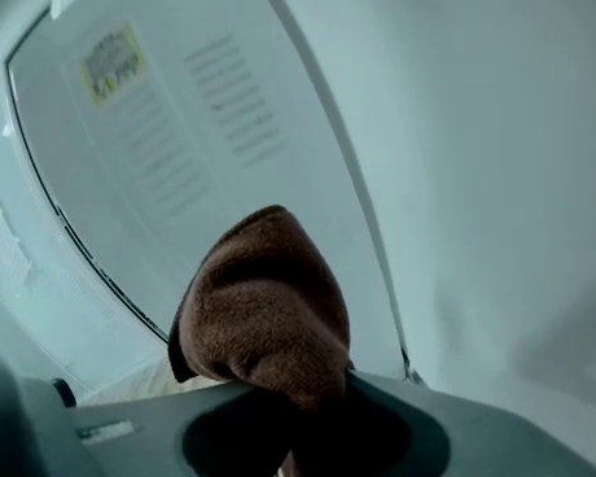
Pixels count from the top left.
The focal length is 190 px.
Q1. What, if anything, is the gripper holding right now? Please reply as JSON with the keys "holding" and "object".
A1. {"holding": true, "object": "brown cloth"}

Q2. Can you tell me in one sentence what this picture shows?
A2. A gripper holds a bunched-up brown cloth in front of a pale panel with a yellow-edged label and blurry lines of print on it.

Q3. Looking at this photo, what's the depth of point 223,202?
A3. Its depth is about 18.4 centimeters.

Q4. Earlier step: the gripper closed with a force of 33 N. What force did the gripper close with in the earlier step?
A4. The gripper closed with a force of 33 N.

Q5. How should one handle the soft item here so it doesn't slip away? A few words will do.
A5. Pinch a thick fold firmly.

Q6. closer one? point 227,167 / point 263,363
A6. Going with point 263,363.

